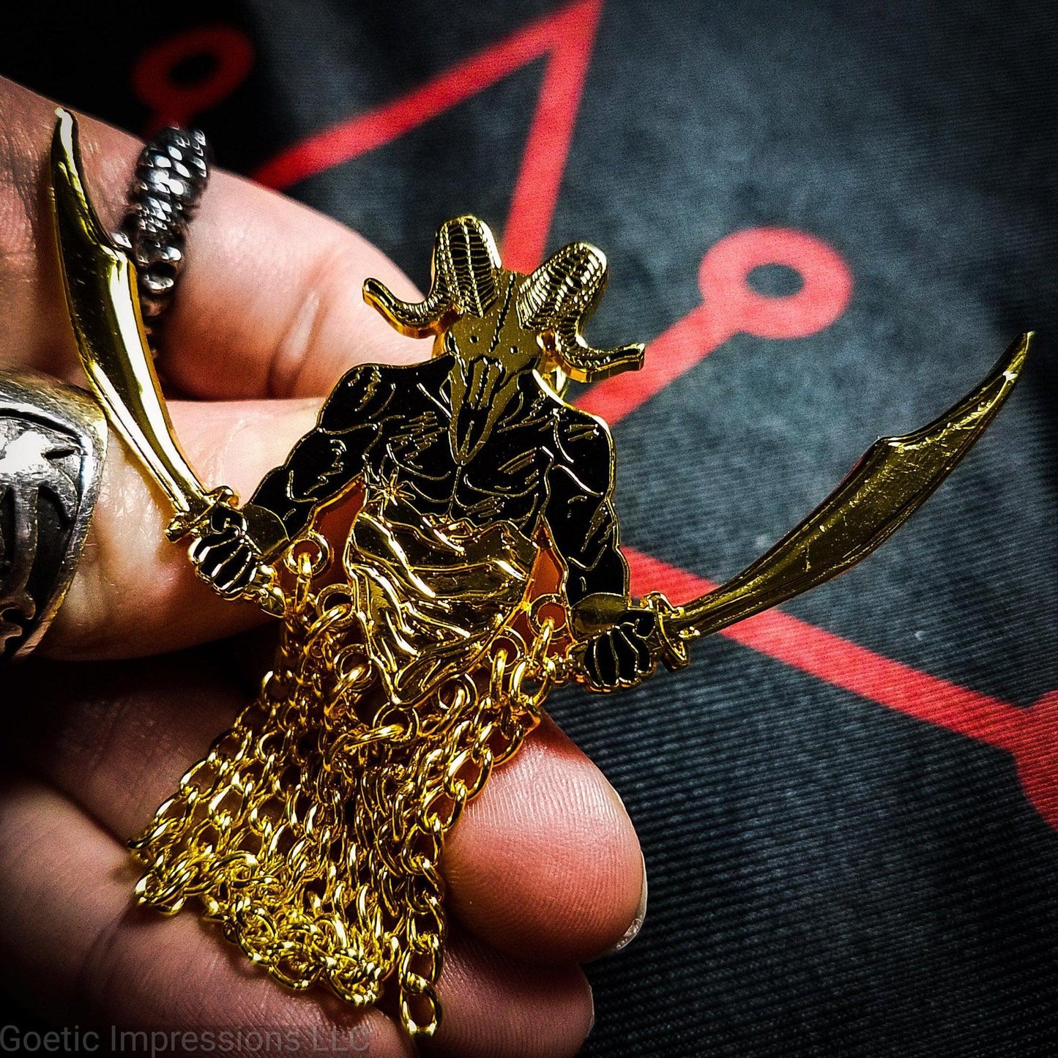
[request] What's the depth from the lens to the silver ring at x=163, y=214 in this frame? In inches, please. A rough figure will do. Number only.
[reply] 5
